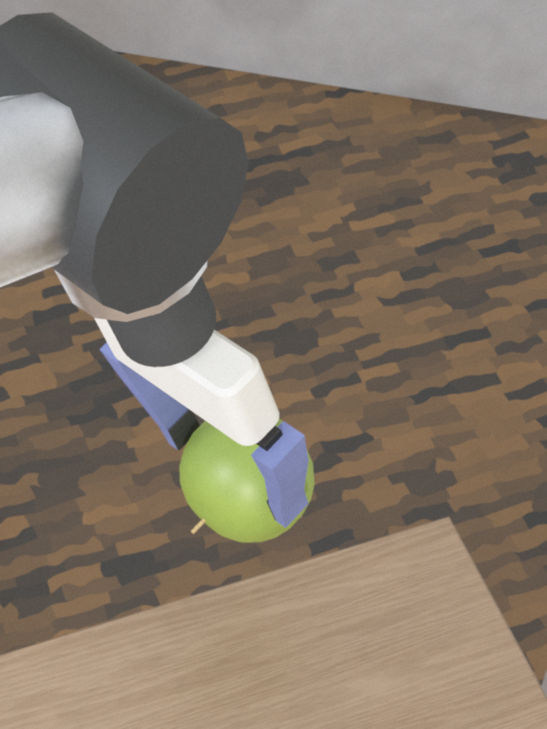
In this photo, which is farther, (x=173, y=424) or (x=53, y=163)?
(x=173, y=424)

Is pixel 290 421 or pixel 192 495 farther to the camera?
pixel 290 421

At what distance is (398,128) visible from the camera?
2655 millimetres

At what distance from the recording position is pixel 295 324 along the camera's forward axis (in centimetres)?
235.8

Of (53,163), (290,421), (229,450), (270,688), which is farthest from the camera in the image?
(290,421)

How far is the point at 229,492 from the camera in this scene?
867 millimetres

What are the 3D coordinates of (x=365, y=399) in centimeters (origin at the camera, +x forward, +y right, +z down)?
(226.6, 13.5, 5.2)

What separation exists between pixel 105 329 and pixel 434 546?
30.2cm

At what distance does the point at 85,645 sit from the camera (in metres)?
0.949

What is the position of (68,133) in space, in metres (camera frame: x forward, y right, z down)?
(0.628, -0.083, -0.094)

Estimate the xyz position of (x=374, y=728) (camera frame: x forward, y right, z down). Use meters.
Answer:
(0.917, 0.060, 0.216)

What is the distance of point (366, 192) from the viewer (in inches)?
100.39

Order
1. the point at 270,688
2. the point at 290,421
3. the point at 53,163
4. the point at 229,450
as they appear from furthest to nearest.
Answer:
the point at 290,421, the point at 270,688, the point at 229,450, the point at 53,163

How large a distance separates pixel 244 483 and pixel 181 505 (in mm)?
1282

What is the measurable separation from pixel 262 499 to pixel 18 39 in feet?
1.034

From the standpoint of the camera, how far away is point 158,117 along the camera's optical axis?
632mm

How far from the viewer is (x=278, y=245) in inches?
97.10

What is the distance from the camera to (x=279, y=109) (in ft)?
8.788

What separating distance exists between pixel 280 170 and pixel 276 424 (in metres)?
1.729

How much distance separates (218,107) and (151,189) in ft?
6.817

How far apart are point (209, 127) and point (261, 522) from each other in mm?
299

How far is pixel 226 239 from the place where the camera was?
2472 mm

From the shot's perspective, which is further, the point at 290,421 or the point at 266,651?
the point at 290,421
